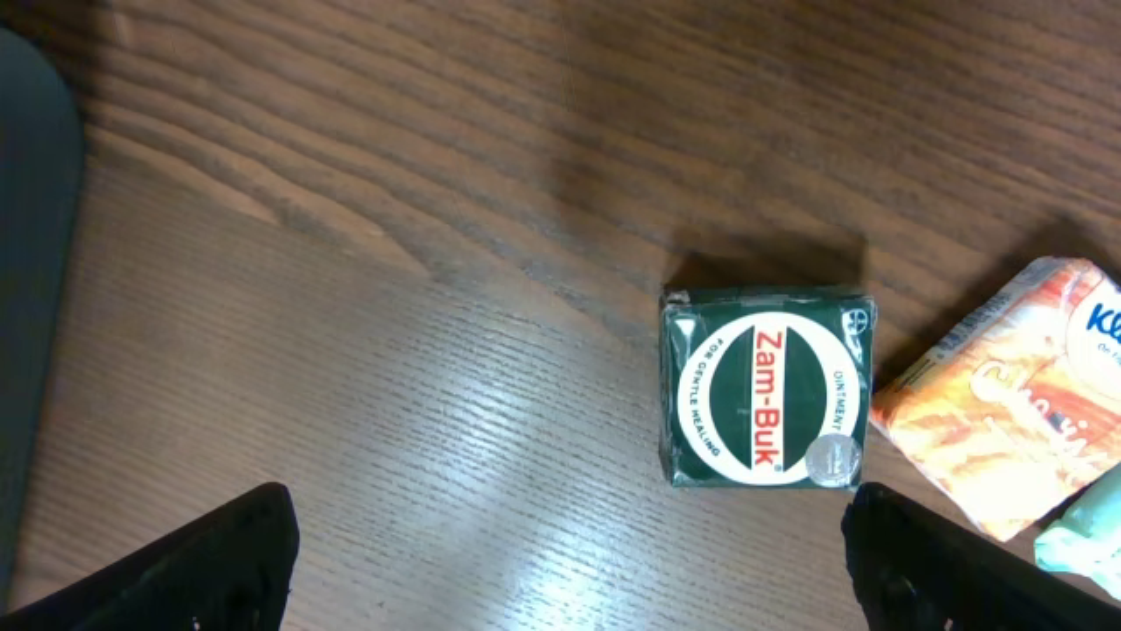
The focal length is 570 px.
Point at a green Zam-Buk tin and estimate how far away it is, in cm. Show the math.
Location: (764, 347)
Edges: (662, 387), (869, 387)
Span in pixels = 869 - 662 = 207 px
Actual span ≈ 6.2 cm
Depth = focal length · actual span / span in pixels = 570 · 6.2 / 207 = 17.1 cm
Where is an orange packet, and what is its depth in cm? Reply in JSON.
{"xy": [999, 412], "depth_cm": 16.6}
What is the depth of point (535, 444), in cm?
21.4
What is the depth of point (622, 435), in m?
0.209
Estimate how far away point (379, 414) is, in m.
0.219
